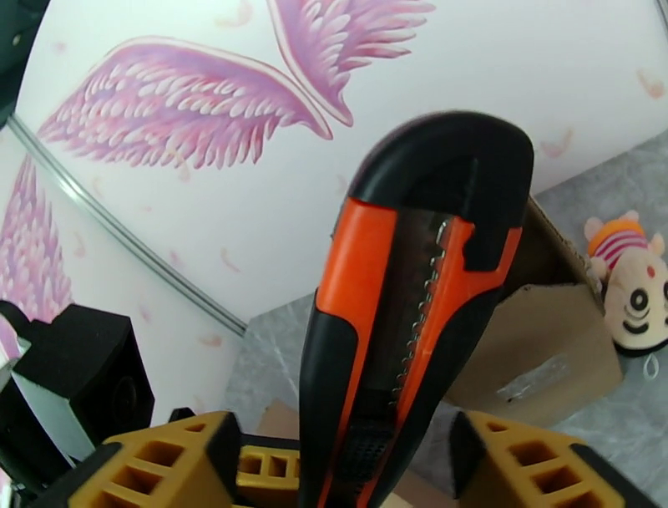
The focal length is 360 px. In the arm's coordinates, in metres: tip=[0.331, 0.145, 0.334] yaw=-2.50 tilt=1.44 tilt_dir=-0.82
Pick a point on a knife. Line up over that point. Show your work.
Knife: pixel (402, 317)
Going straight down, the gripper lands at: (351, 429)
Error right in the image ≈ 0.031 m
Error up in the image ≈ 0.011 m
Image right, in the arm's axes = (cos(yaw), sin(yaw)) = (cos(-2.50), sin(-2.50)) = (-0.801, -0.598)
Image up, in the arm's axes = (-sin(yaw), cos(yaw)) = (0.598, -0.801)
Move = error right × image right + error up × image up = 0.031 × (-0.801, -0.598) + 0.011 × (0.598, -0.801) = (-0.018, -0.027) m
Goal = tip + move = (0.331, 0.145) + (-0.018, -0.027) = (0.313, 0.118) m
Length of the move = √((-0.018)² + (-0.027)²) = 0.032 m
Lined up before moving (within 0.02 m)? 0.032 ≥ 0.02, so no
